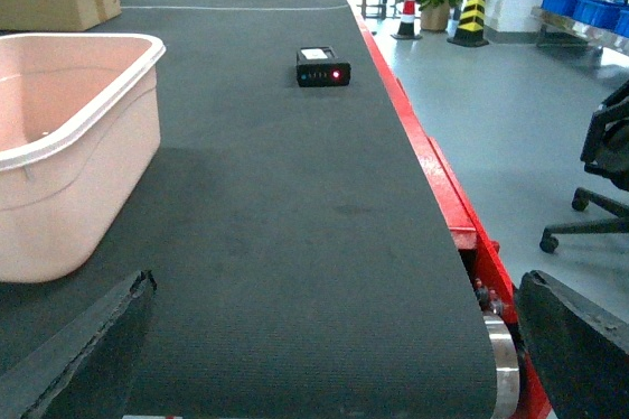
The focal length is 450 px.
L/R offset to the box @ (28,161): left 19.4 centimetres
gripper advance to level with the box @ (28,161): 19.4 centimetres
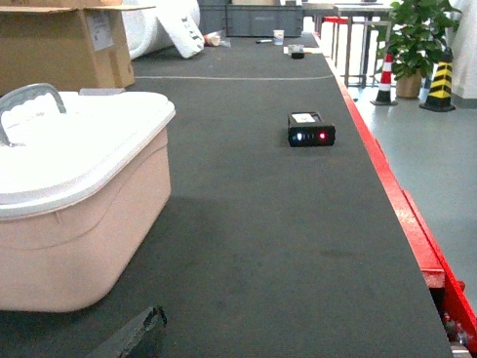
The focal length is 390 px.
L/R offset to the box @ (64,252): left 20.7 centimetres
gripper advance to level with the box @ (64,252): 20.8 centimetres
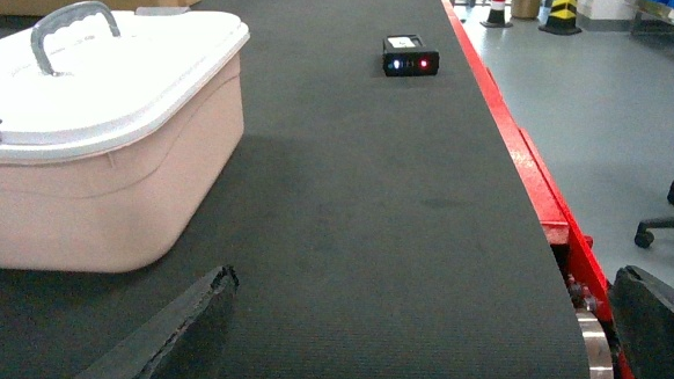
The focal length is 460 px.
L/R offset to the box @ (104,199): left 21.3 centimetres
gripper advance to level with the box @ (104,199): 20.4 centimetres
